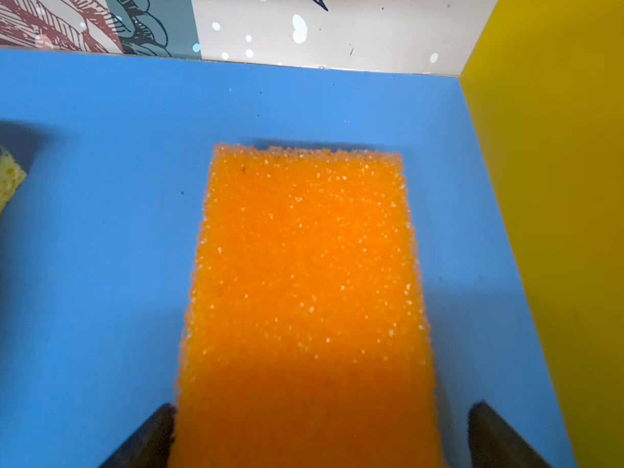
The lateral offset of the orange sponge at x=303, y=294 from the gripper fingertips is 0.5 centimeters to the left.
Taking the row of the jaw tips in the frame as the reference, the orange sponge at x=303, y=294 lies above it.
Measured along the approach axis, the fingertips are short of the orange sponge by 1.8 centimeters.
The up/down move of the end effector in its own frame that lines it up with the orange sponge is 2.5 centimeters up.
